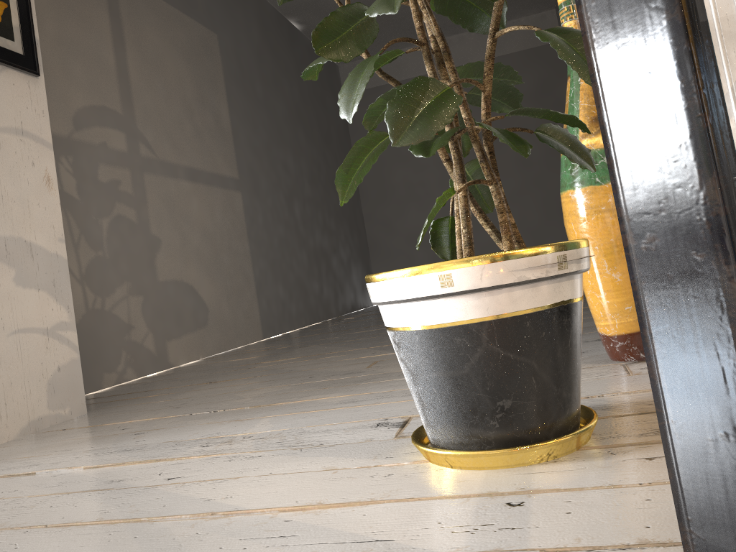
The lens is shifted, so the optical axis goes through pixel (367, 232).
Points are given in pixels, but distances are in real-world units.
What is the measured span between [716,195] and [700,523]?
0.23 metres

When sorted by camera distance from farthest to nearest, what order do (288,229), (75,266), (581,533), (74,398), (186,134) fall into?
(288,229) → (186,134) → (75,266) → (74,398) → (581,533)

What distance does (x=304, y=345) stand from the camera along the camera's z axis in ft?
11.4

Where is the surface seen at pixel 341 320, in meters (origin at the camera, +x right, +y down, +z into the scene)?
(-0.23, 0.76, 5.51)

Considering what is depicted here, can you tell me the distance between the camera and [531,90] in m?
7.28

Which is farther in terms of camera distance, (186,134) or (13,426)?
(186,134)

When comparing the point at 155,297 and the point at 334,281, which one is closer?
the point at 155,297

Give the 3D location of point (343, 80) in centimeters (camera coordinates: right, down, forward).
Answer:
(-31, -188, 789)

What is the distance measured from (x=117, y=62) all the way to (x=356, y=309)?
13.1ft

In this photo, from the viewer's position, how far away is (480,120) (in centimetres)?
743

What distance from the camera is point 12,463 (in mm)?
1495

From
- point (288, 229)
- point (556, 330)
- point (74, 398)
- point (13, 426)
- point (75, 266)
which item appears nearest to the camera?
point (556, 330)

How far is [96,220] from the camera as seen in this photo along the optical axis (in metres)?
3.06

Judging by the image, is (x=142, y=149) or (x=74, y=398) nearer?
(x=74, y=398)

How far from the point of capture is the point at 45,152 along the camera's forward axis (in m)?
2.20

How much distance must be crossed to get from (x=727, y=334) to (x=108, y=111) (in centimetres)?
335

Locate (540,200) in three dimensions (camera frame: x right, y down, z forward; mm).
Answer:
(1962, -367, 7217)

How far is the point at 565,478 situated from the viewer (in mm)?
805

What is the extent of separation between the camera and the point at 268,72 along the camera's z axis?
5.58 m

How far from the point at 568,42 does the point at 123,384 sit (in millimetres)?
2745

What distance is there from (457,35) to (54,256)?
6.27 meters

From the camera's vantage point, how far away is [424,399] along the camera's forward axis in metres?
0.95

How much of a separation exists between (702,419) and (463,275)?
44 centimetres
